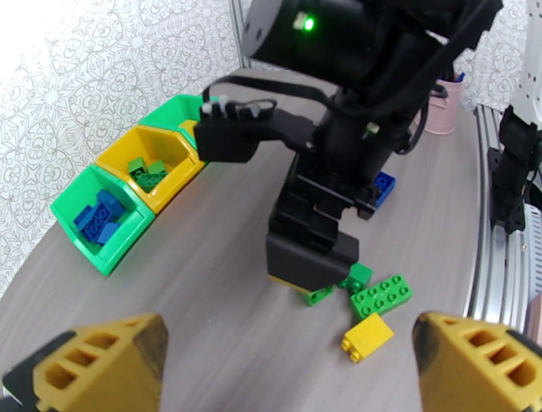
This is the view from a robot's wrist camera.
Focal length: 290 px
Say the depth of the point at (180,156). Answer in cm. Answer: about 46.0 cm
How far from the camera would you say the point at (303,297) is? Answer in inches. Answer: about 12.0 in
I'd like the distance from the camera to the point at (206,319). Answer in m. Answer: about 0.298 m
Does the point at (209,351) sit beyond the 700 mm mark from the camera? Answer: nope
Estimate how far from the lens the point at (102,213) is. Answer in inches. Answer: about 15.1 in
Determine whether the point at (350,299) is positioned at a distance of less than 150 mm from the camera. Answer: nope
